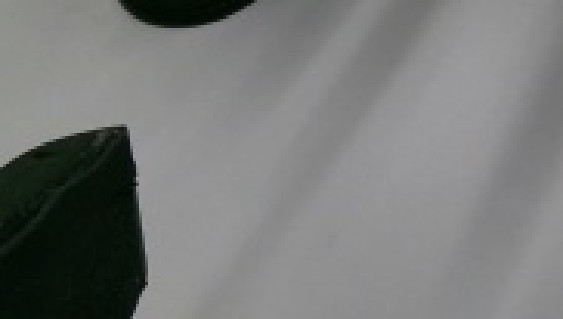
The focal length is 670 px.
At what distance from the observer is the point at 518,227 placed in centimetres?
21.6

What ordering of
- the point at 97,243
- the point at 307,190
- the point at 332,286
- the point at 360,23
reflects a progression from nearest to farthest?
the point at 97,243
the point at 332,286
the point at 307,190
the point at 360,23

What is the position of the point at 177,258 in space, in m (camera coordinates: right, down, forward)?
(-0.034, 0.034, 0.247)

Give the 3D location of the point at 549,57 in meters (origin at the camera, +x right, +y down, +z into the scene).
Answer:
(0.105, -0.040, 0.249)

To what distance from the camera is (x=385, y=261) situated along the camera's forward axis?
0.22m

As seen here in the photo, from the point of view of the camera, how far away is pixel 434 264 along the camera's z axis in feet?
0.71

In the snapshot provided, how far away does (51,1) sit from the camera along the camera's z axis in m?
0.34

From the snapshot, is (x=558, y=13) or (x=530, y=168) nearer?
(x=530, y=168)

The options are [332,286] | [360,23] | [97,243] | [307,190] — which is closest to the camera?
[97,243]

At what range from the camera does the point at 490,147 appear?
23.5 cm

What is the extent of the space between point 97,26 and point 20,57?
1.39 inches

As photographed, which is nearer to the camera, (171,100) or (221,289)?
(221,289)

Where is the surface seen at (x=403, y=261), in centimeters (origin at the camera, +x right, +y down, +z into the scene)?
(4.1, 3.4, 22.2)

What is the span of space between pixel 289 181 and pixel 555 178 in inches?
3.78

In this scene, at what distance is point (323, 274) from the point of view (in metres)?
0.23

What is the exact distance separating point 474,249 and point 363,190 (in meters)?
0.05

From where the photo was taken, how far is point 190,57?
11.78 inches

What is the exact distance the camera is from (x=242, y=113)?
275mm

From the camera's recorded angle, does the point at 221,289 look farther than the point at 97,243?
Yes

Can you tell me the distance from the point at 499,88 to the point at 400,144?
4.5cm

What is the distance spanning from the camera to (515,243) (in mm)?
214

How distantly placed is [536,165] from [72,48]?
0.685 feet

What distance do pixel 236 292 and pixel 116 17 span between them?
0.15m
